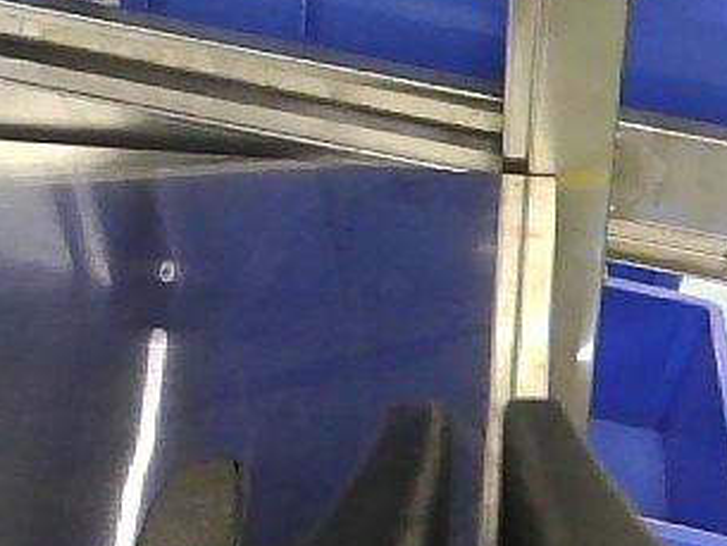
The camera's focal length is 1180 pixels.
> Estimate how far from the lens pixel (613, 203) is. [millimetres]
701 mm.
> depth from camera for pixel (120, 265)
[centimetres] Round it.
59 cm.
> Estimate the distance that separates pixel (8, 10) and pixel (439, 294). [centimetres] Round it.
32 cm.
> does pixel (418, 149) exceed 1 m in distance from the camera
No.
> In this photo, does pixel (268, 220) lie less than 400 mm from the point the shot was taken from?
No.
